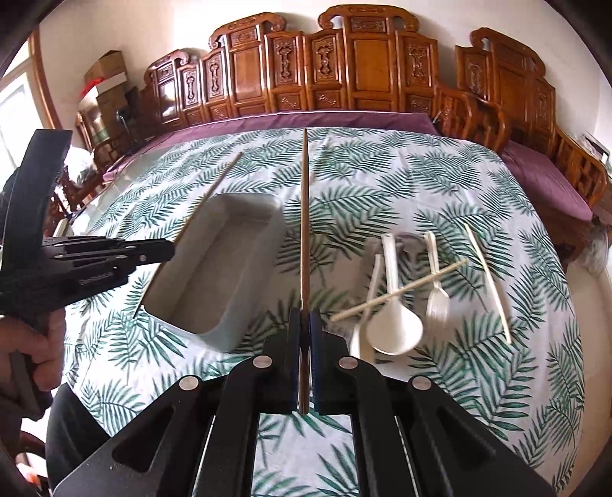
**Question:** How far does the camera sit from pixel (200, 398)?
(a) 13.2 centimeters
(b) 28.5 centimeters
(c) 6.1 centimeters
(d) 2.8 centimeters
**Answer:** c

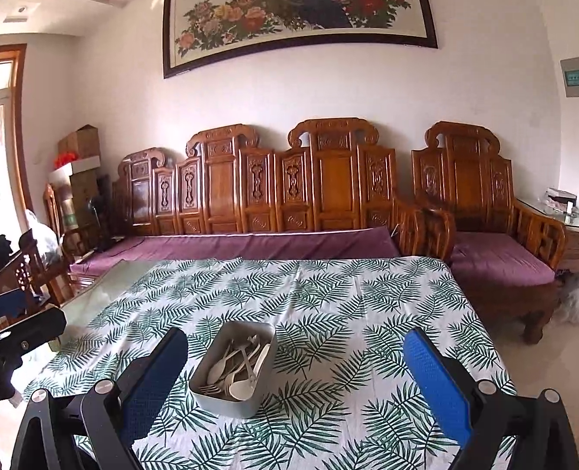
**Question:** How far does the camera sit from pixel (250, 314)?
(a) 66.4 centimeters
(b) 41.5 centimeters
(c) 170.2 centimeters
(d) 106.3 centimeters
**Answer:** a

